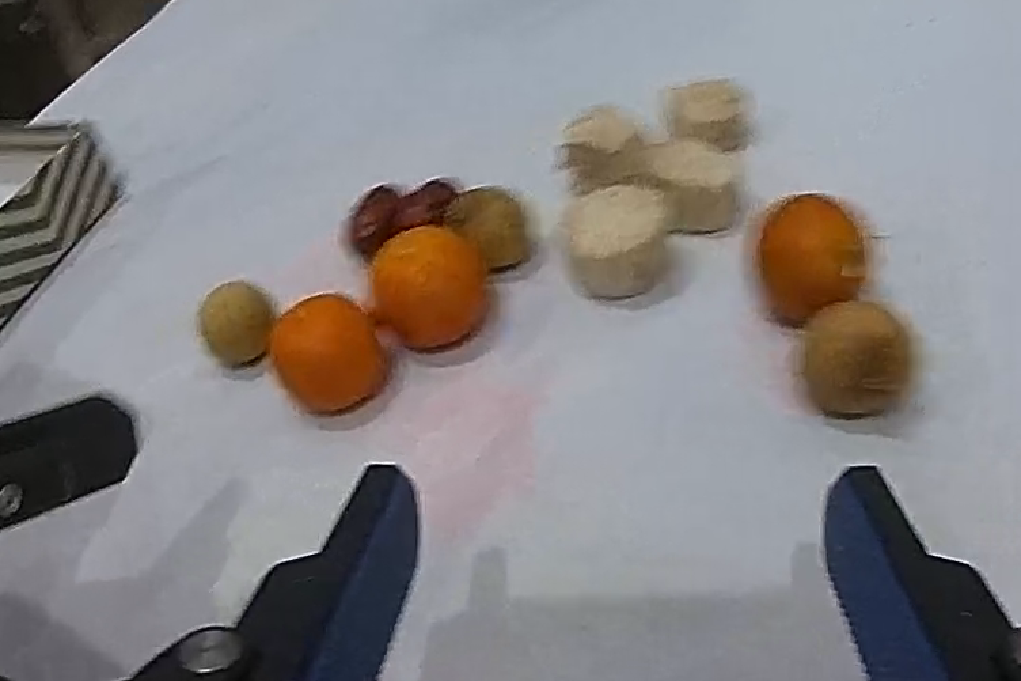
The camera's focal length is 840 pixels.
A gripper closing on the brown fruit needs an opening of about 1 inch.
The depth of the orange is 8 inches.
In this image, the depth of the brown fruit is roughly 7 inches.
